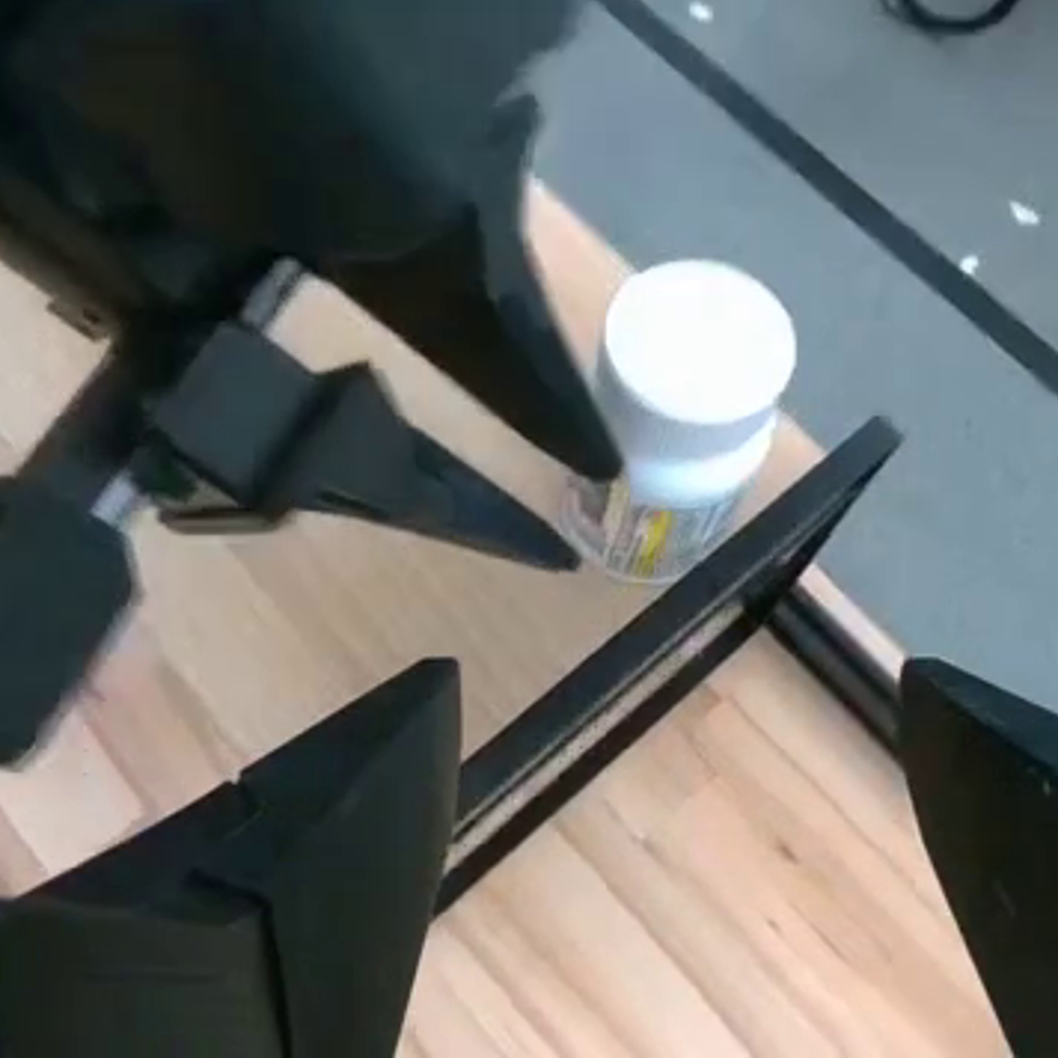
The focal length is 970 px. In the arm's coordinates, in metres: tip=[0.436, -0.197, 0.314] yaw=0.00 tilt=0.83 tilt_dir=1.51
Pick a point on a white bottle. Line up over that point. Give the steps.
White bottle: at (696, 364)
Spot straight below the gripper: (577, 926)
Error right in the image ~ 0.016 m
Error up in the image ~ 0.099 m
Image right, in the arm's axes = (cos(yaw), sin(yaw)) = (cos(0.00), sin(0.00)) = (1.000, 0.000)
Image up, in the arm's axes = (-sin(yaw), cos(yaw)) = (0.000, 1.000)
Move = error right * image right + error up * image up = 0.016 * (1.000, 0.000) + 0.099 * (0.000, 1.000) = (0.016, 0.099) m
New position = tip + move = (0.436, -0.197) + (0.016, 0.099) = (0.452, -0.098) m
Distance to move = sqrt(0.016**2 + 0.099**2) = 0.100 m
Lined up before moving (within 0.02 m)? 0.100 >= 0.02, so no
